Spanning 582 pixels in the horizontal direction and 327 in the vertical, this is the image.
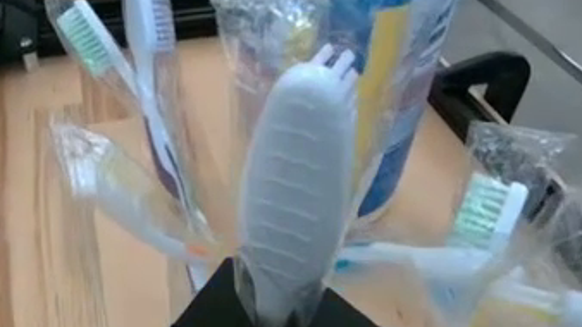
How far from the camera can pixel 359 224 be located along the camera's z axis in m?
0.349

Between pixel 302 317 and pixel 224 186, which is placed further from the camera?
pixel 224 186

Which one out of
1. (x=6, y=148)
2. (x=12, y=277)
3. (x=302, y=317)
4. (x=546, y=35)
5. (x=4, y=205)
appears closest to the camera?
(x=302, y=317)

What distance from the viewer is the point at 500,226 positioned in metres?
0.182

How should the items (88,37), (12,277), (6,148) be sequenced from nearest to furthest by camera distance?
(88,37) → (12,277) → (6,148)

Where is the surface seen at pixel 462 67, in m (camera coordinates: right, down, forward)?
(0.128, -0.073, 0.457)

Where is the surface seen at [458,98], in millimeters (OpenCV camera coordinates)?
(127, -49, 458)

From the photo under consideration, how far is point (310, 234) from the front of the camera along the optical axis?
0.081 metres

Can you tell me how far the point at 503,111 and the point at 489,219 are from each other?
0.330 metres

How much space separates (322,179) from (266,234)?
12 mm

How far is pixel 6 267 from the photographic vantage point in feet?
1.014

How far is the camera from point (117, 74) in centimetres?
23.3

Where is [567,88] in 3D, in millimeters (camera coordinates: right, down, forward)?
(949, -258, 2125)

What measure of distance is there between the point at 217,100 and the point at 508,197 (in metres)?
0.303

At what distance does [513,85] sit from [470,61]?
0.046 m

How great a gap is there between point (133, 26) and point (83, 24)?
3.6cm

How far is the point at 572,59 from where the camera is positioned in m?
2.280

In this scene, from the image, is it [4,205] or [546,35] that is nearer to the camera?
[4,205]

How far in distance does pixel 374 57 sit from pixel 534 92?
199.9 cm

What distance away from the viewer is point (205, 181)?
382mm

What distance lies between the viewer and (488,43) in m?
2.316

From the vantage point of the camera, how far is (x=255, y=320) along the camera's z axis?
0.083 m

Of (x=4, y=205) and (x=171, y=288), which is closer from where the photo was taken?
(x=171, y=288)
